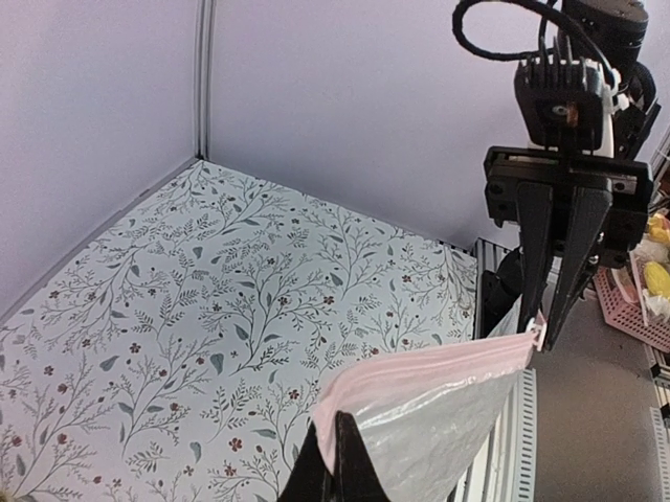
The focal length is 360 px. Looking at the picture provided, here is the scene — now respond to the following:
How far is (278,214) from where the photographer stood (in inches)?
28.76

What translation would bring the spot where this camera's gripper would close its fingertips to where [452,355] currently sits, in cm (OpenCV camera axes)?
(4.2, -1.4, 2.2)

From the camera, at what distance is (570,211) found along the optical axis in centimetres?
16.2

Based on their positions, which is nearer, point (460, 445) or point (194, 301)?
point (460, 445)

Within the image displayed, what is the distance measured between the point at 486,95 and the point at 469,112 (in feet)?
0.161

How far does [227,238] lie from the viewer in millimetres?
649

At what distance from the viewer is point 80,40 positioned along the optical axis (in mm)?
406

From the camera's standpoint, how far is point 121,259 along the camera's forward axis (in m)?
0.559

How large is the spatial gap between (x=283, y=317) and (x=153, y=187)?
17.49 inches

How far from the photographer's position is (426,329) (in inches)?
22.44

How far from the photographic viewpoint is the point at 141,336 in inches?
18.20

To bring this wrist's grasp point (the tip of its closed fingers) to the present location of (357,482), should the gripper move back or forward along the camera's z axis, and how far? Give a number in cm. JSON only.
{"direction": "back", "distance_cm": 3.4}

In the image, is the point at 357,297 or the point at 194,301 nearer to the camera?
the point at 194,301

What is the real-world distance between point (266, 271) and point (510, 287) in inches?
16.54

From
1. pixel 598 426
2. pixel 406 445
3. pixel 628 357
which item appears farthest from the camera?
pixel 628 357

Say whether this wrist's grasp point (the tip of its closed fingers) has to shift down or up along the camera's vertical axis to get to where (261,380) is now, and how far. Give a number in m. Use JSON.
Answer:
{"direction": "down", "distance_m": 0.130}

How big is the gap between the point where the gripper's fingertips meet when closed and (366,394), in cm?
1.4

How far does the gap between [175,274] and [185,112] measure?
17.00 inches

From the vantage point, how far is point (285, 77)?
28.16 inches

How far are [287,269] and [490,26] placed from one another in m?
0.581

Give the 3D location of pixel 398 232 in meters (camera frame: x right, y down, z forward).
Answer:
(0.143, -0.030, 0.757)

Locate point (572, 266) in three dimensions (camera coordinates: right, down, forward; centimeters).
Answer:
(11.4, 0.9, 14.3)

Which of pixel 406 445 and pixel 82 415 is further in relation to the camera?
pixel 82 415

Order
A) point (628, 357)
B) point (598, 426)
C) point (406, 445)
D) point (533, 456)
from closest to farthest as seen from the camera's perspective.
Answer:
1. point (406, 445)
2. point (533, 456)
3. point (598, 426)
4. point (628, 357)

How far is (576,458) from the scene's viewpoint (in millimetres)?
408

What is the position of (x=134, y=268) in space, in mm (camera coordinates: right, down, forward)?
(-340, 38, 552)

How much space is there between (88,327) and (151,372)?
134 millimetres
